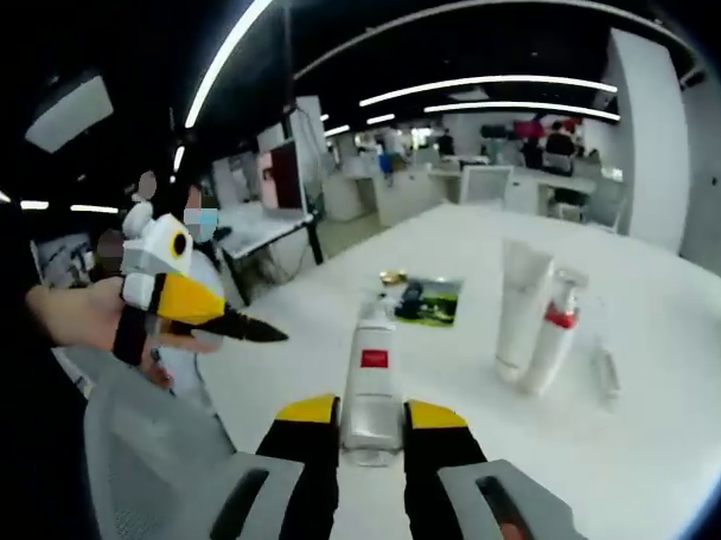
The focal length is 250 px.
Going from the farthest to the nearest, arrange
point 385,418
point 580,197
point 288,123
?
point 580,197 > point 288,123 > point 385,418

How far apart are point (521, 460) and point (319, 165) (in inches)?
170.82

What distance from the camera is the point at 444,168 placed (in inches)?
100.94

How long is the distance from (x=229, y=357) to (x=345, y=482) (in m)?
0.33

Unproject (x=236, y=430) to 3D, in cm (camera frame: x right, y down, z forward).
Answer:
(-18.1, 22.4, 27.2)

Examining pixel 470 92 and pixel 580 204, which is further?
pixel 470 92

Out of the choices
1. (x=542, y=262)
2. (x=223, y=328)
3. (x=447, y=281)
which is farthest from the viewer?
(x=447, y=281)

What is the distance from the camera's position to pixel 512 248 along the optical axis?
0.22 m

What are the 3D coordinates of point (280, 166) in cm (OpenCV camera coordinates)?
(-25.6, -33.1, 72.3)

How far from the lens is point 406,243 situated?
76.5cm

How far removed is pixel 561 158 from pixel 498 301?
3411 millimetres

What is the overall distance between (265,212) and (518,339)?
935mm

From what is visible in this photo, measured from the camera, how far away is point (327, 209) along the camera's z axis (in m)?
3.96

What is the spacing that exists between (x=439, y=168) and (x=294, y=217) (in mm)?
2336

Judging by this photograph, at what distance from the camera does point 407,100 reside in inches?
168.89

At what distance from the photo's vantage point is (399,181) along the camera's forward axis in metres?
2.78

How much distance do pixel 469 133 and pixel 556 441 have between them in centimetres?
528.7

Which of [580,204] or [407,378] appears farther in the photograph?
[580,204]

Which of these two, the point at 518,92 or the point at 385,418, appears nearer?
the point at 385,418

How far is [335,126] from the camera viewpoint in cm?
496.4

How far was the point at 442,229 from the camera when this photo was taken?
0.83m

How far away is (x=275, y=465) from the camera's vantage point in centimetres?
5.1

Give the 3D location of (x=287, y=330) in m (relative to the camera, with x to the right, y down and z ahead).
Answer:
(-0.145, 0.119, 0.471)
